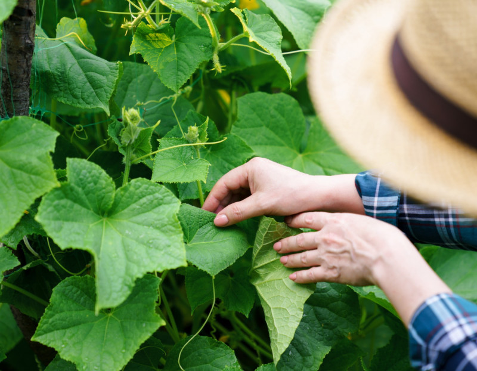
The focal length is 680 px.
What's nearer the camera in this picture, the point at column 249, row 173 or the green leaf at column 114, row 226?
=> the green leaf at column 114, row 226
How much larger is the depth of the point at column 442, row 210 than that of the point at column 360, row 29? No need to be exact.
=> 127 millimeters
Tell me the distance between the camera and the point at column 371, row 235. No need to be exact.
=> 789 millimeters
